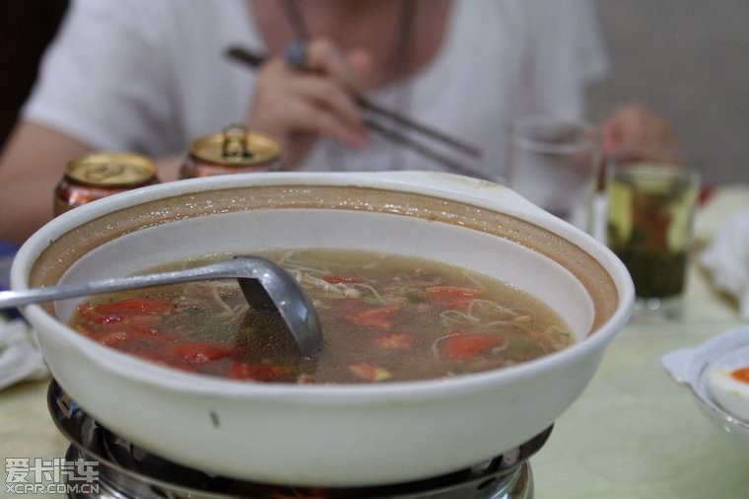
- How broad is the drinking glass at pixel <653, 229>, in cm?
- 6cm
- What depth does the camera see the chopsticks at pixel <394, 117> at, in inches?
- 45in
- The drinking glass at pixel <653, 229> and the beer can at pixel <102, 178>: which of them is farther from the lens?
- The drinking glass
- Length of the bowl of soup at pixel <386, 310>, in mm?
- 271mm
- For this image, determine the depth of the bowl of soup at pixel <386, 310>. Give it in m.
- 0.64m
